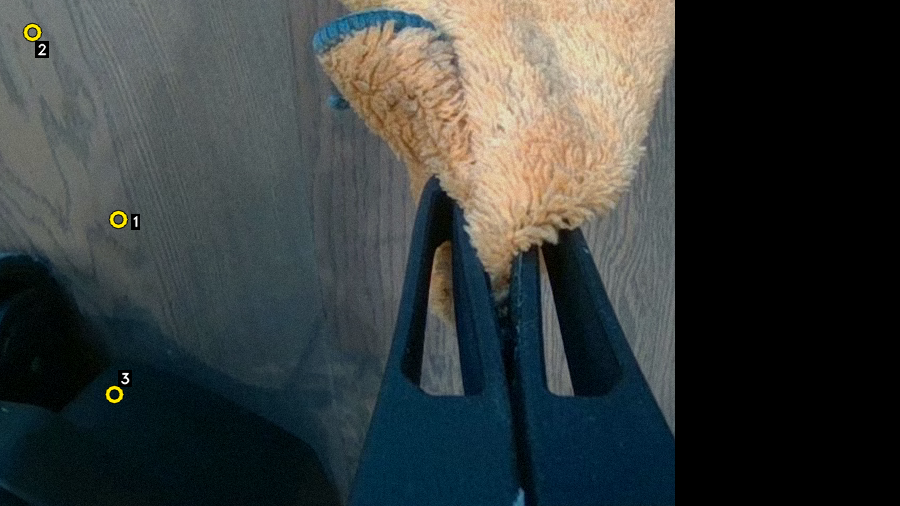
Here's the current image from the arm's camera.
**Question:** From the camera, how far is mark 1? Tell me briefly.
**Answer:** Estimated at 51.7 cm.

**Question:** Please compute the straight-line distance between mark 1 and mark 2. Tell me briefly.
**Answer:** Around 13.8 cm.

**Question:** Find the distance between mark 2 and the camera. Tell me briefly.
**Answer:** 45.3 cm, roughly.

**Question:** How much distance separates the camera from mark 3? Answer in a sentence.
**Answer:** It's roughly 50.8 cm from the lens.

